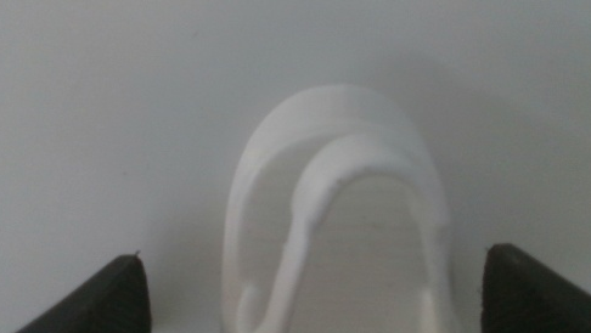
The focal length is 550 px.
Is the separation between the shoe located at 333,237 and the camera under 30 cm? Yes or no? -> Yes.
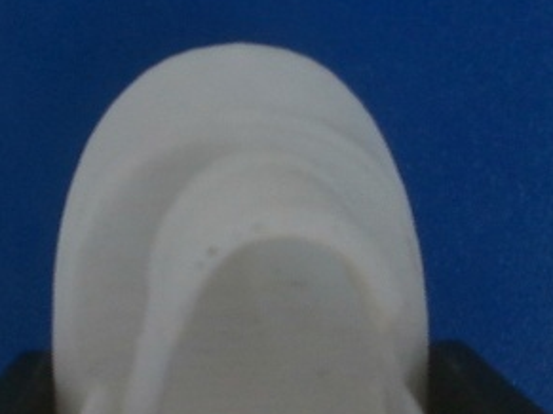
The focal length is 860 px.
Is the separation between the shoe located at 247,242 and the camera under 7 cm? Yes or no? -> No.
